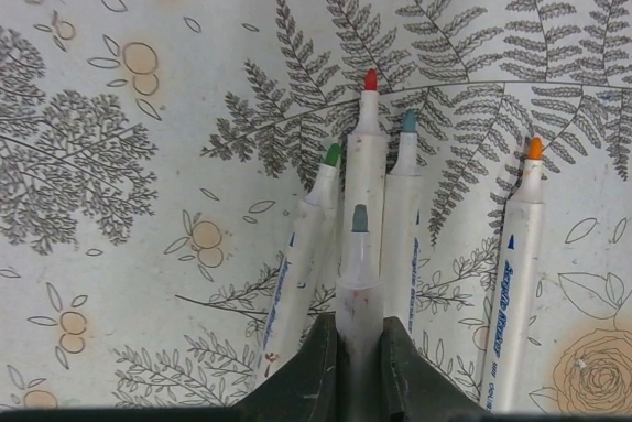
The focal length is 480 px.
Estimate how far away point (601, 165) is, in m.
0.16
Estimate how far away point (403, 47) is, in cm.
15.0
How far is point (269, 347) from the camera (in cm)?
16.3
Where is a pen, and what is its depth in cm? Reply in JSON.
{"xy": [520, 241], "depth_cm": 15.3}
